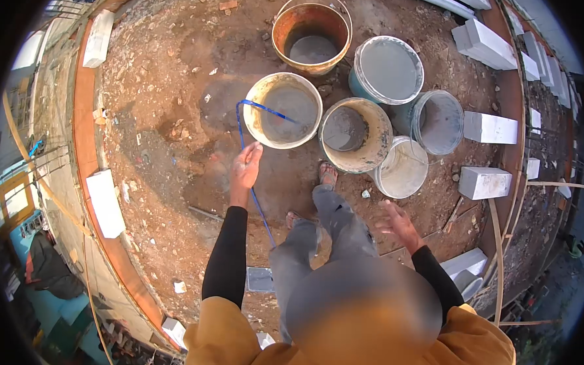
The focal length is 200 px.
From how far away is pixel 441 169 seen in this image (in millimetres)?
1059

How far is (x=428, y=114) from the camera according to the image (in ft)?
2.954

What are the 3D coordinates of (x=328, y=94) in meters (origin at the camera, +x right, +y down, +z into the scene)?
(0.188, -0.467, 0.982)

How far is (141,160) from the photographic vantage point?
1.135 metres

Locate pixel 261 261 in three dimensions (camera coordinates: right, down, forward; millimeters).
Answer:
(-216, 544, 1316)

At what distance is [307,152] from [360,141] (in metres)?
0.304

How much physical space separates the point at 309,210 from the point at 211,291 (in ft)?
2.884

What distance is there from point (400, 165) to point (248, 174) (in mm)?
929

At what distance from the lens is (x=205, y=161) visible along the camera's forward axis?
45.29 inches

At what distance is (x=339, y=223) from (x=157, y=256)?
149.2 centimetres

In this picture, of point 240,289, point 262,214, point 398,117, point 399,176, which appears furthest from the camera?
point 262,214

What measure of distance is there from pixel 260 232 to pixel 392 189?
32.93 inches

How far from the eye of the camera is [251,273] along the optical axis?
4.337ft

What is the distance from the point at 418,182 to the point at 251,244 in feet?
3.611

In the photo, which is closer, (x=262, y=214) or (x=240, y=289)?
(x=240, y=289)

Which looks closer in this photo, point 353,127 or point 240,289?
point 240,289

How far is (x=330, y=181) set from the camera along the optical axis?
111.0 centimetres

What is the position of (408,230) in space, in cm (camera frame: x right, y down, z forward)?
(30.8, 12.5, 45.8)

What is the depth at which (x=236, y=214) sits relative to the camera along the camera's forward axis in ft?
1.413

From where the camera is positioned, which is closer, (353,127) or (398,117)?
(398,117)

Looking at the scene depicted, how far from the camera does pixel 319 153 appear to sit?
3.645ft

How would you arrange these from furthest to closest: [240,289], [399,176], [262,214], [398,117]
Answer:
[262,214]
[399,176]
[398,117]
[240,289]

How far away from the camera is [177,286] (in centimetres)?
137.6
